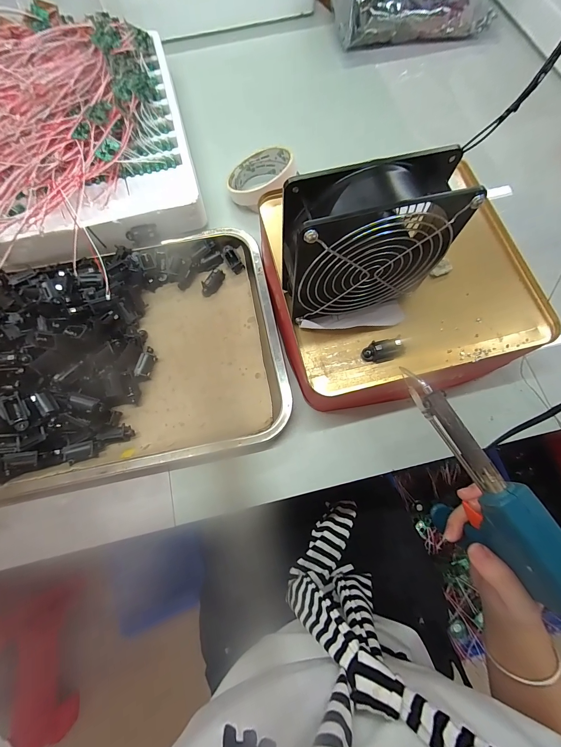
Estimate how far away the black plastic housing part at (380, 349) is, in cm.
27.1
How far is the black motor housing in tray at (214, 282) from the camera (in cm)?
36.5
